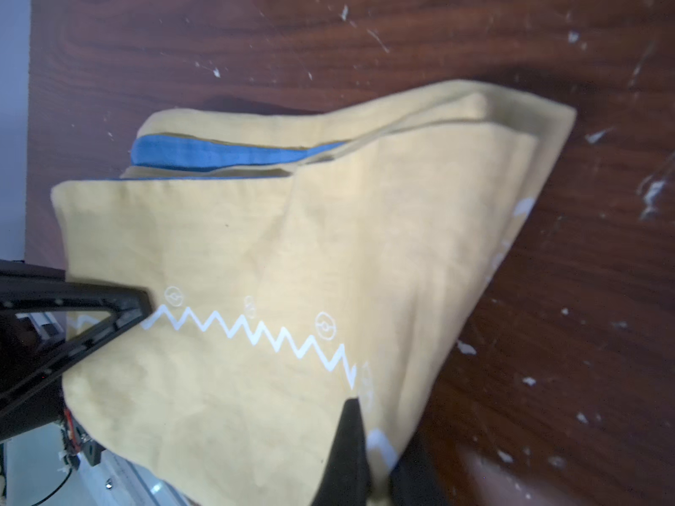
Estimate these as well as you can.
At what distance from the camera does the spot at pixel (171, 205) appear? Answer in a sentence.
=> From the lens, the spot at pixel (171, 205) is about 151 millimetres away.
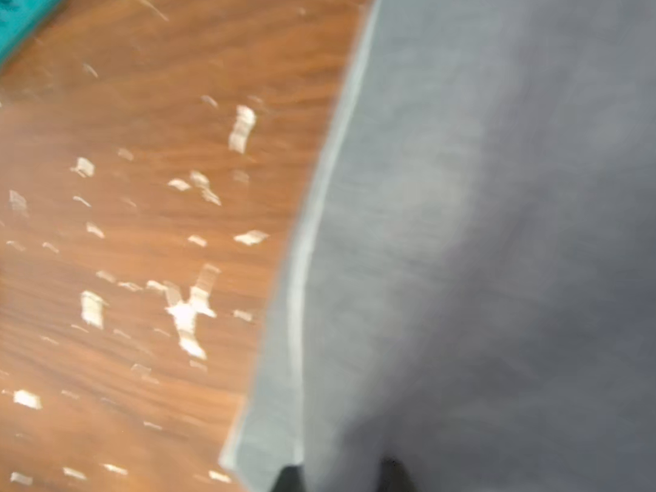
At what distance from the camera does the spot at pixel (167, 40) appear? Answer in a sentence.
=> From the lens, the spot at pixel (167, 40) is about 139 millimetres away.
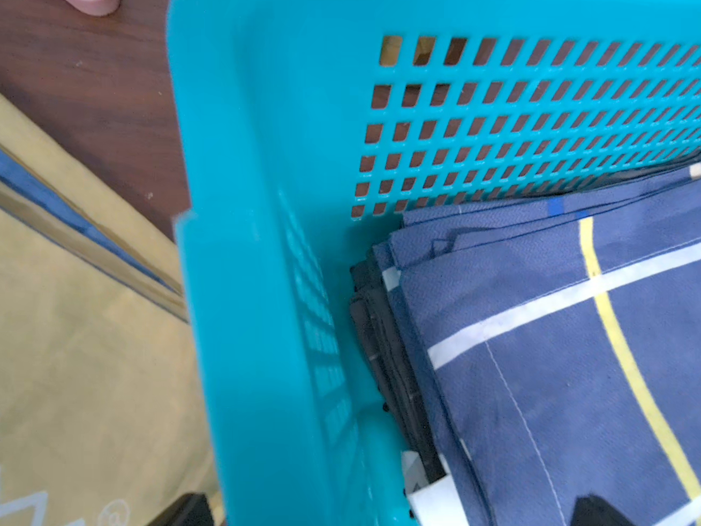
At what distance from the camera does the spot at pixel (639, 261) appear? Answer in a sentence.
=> From the lens, the spot at pixel (639, 261) is about 167 millimetres away.
